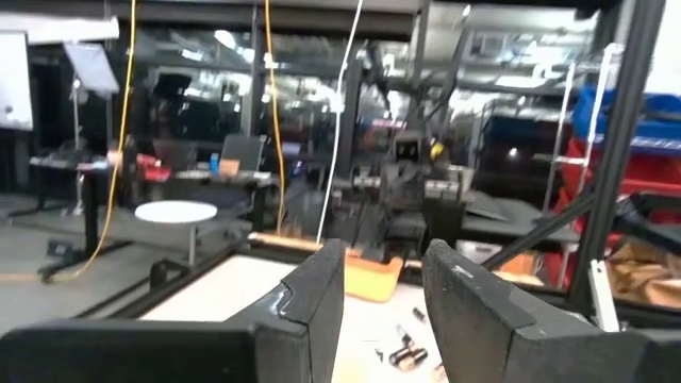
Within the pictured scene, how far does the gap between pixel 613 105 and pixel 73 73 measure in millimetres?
3916

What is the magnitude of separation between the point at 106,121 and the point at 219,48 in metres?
1.301

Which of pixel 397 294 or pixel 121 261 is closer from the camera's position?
pixel 397 294

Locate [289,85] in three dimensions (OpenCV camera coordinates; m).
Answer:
(-0.549, -1.120, 3.525)

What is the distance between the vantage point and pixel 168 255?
110.68 inches

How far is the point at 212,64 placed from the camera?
358.4cm

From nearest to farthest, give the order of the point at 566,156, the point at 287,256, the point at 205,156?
the point at 287,256 → the point at 566,156 → the point at 205,156

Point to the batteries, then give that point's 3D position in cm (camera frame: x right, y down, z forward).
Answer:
[402, 360], at (7.7, 21.6, 44.8)

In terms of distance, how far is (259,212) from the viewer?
2.530 meters

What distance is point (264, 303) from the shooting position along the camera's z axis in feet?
0.213

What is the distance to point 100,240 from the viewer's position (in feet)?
8.848

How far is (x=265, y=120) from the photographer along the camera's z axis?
11.795ft

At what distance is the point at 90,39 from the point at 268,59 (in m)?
1.615

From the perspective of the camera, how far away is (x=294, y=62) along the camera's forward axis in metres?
3.485

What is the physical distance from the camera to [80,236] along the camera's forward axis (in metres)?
2.995

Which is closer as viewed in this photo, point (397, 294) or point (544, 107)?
point (397, 294)

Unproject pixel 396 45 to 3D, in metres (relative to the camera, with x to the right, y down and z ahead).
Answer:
(0.466, -1.321, 3.027)

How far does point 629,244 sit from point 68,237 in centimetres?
384.6
